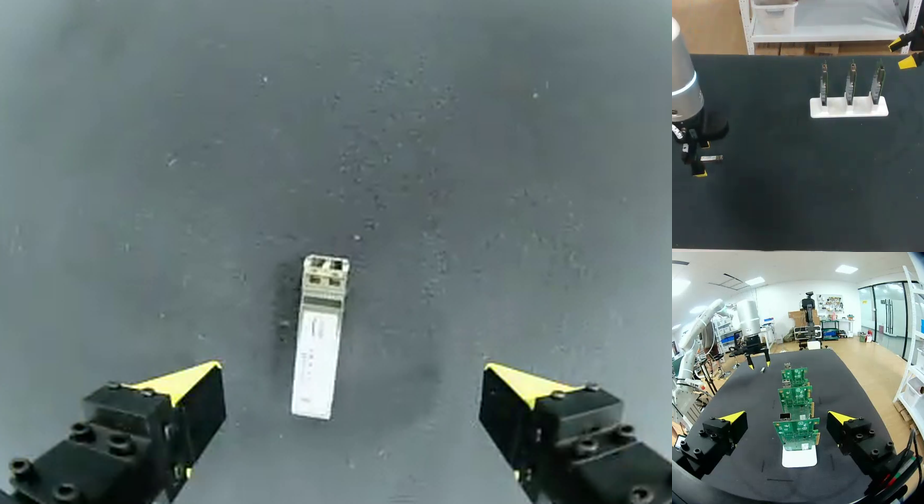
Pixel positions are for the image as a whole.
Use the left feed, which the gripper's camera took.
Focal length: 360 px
the optical module at (321, 360) - width: 13 mm.
depth to the optical module at (321, 360): 108 mm.
